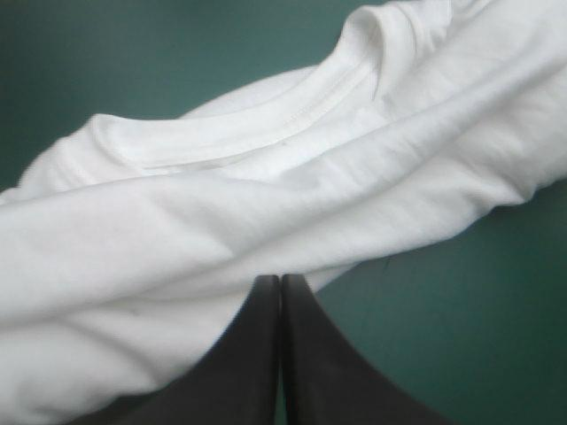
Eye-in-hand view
Q: Need to know the nearer one: the spot at pixel (112, 100) or the spot at pixel (78, 289).
a. the spot at pixel (78, 289)
b. the spot at pixel (112, 100)
A: a.
Q: Need to know the nearer one: the collar at pixel (292, 116) or the spot at pixel (38, 204).
a. the spot at pixel (38, 204)
b. the collar at pixel (292, 116)
A: a.
Q: Please tell me the depth of the spot at pixel (90, 61) as seen from the camera.
a. 23.6 cm
b. 10.9 cm
c. 16.0 cm
A: a.
